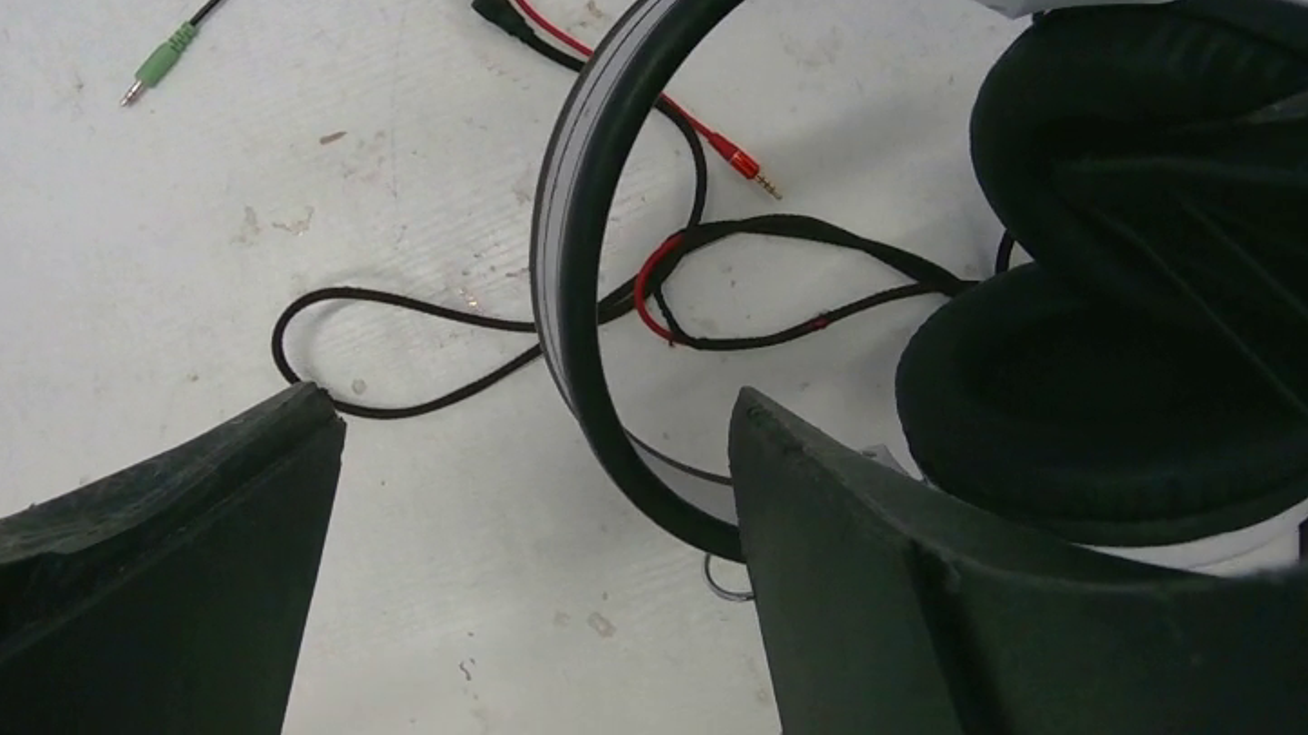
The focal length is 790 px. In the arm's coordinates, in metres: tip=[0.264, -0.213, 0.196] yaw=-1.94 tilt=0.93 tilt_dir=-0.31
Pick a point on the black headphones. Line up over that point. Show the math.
Black headphones: pixel (1109, 386)
Spot straight below the gripper: (583, 370)
Offset right in the image: about 0.143 m
Offset up in the image: about 0.000 m
Image right, in the arm's axes = (cos(yaw), sin(yaw)) = (cos(-1.94), sin(-1.94)) = (-0.361, -0.933)
Image up, in the arm's axes = (-sin(yaw), cos(yaw)) = (0.933, -0.361)
Move = offset right * image right + offset up * image up = 0.143 * (-0.361, -0.933) + 0.000 * (0.933, -0.361) = (-0.052, -0.133) m
Goal = tip + move = (0.264, -0.213) + (-0.052, -0.133) = (0.212, -0.346) m
Distance to move = sqrt((-0.052)^2 + (-0.133)^2) = 0.143 m
Lined up already (within 0.02 m)? 0.143 >= 0.02, so no
